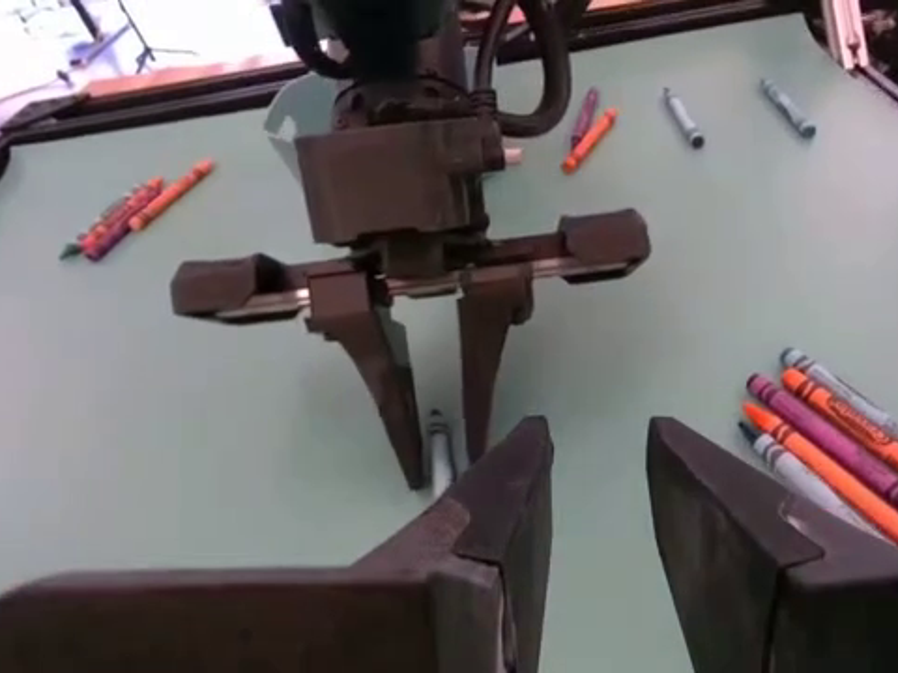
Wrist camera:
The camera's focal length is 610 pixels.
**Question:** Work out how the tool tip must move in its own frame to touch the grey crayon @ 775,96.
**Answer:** 0.165 m to the right / 0.076 m up / 0.397 m forward

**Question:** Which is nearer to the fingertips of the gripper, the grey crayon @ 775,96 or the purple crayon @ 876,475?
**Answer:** purple crayon

